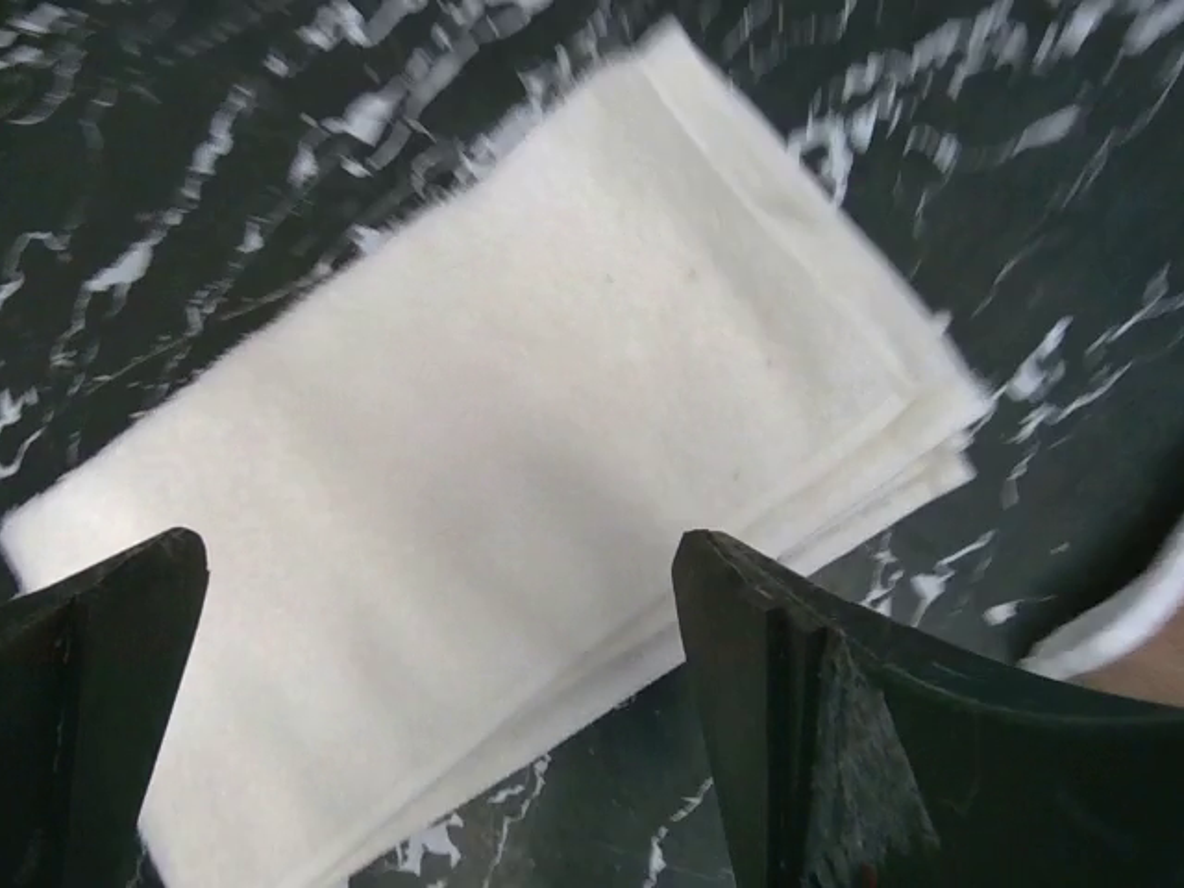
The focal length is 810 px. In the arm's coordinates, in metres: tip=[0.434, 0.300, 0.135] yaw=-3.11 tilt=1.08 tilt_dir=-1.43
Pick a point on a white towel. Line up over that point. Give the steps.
White towel: at (626, 359)
Where the gripper would land: (514, 570)
Gap right in the image ~ 0.036 m
Gap up in the image ~ 0.067 m
Image right, in the arm's axes = (cos(yaw), sin(yaw)) = (cos(-3.11), sin(-3.11)) = (-1.000, -0.032)
Image up, in the arm's axes = (-sin(yaw), cos(yaw)) = (0.032, -1.000)
Move = gap right * image right + gap up * image up = 0.036 * (-1.000, -0.032) + 0.067 * (0.032, -1.000) = (-0.034, -0.068) m
New position = tip + move = (0.434, 0.300) + (-0.034, -0.068) = (0.400, 0.232) m
Length of the move = sqrt((-0.034)**2 + (-0.068)**2) = 0.076 m
Lined up before the move (within 0.02 m)? 0.076 >= 0.02, so no
